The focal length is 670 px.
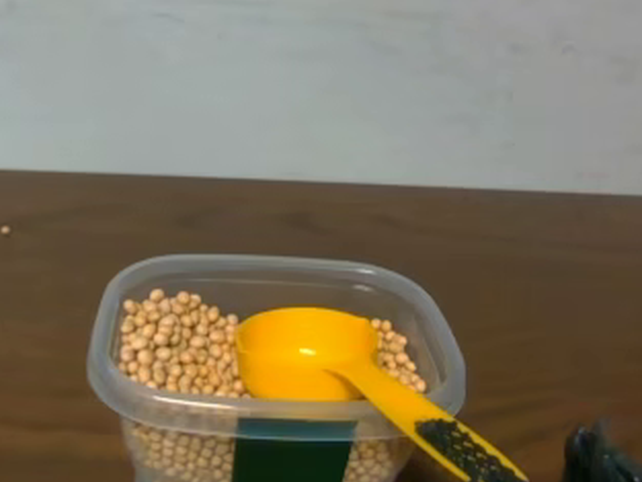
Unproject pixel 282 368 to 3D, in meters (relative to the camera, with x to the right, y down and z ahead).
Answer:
(-0.018, 0.056, 0.295)

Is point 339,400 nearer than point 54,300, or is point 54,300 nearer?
point 339,400

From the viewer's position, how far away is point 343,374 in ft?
0.893

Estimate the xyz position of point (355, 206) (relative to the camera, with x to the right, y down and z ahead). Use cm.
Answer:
(2.8, -3.0, 59.3)

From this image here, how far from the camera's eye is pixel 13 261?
0.445 metres

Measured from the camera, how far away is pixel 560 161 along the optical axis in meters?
0.667

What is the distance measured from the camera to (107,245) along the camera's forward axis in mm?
481

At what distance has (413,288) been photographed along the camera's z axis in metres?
0.341

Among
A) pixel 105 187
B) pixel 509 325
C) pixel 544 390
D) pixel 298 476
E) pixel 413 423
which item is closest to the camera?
pixel 413 423

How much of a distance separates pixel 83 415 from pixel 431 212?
36.6 cm

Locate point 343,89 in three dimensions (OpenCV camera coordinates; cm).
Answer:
(1.7, -13.2, 59.9)

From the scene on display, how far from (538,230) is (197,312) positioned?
0.360 metres

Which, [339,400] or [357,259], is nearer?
[339,400]

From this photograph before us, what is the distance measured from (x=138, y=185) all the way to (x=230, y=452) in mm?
365

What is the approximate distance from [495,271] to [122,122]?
33.5 cm

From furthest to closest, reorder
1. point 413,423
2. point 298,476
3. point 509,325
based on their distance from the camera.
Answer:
point 509,325 > point 298,476 > point 413,423

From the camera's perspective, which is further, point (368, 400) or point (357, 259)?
point (357, 259)

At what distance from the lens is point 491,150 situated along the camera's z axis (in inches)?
25.61

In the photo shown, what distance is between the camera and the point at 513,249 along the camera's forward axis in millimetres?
558

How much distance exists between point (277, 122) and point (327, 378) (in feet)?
1.185

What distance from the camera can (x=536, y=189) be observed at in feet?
2.219

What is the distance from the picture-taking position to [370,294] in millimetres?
348
